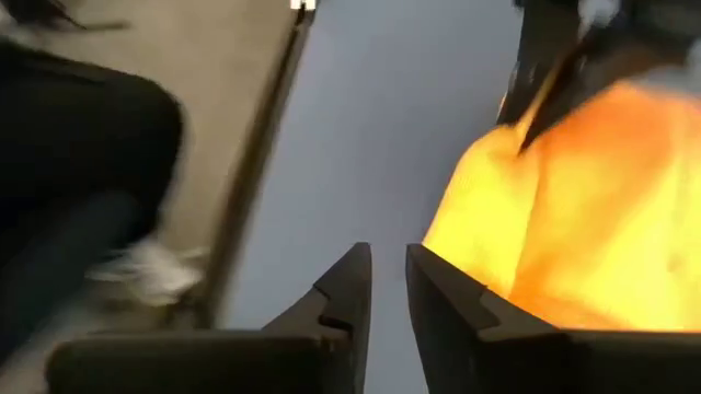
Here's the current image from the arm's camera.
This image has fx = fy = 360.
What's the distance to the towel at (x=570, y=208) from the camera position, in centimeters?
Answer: I'd estimate 19.0 centimeters.
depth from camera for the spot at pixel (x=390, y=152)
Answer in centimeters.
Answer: Estimated at 23.8 centimeters.
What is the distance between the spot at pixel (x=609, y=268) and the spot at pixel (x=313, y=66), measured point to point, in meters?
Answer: I'd say 0.241 meters.
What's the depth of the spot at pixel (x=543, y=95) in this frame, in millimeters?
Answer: I'd say 178 millimeters.
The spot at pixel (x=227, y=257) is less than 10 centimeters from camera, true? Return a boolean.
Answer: False
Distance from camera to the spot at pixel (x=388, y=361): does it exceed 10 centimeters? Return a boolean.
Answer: True
